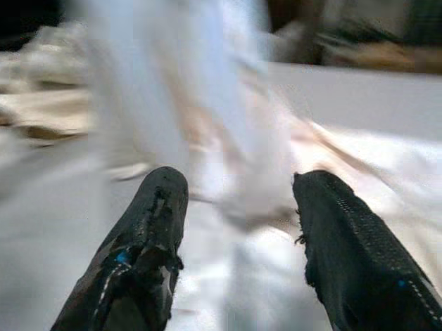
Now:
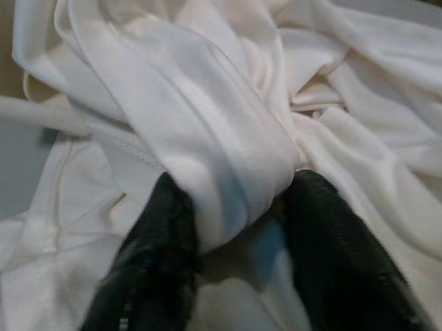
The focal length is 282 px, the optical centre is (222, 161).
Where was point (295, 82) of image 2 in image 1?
hidden
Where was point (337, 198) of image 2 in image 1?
on the gripper
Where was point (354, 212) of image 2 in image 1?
on the gripper
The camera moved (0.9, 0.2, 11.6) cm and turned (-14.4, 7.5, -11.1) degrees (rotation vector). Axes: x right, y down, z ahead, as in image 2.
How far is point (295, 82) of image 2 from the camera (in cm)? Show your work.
In image 1: hidden, so can't triangulate
Depth ≈ 13.4 cm
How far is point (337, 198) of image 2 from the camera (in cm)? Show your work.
In image 1: it moves with the camera, so can't triangulate
Depth ≈ 7.4 cm
